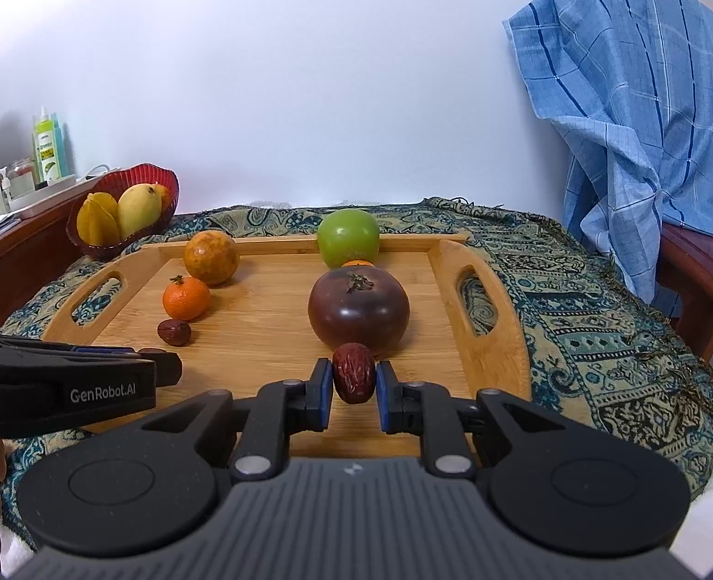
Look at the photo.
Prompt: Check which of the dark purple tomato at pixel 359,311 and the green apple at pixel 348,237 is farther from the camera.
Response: green apple

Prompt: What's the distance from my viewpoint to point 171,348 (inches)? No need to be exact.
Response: 9

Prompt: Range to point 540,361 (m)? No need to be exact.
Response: 0.22

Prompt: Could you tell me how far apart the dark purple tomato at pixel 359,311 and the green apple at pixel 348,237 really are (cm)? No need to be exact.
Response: 11

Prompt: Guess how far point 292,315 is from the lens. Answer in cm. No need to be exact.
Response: 26

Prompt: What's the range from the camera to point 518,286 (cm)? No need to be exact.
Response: 31

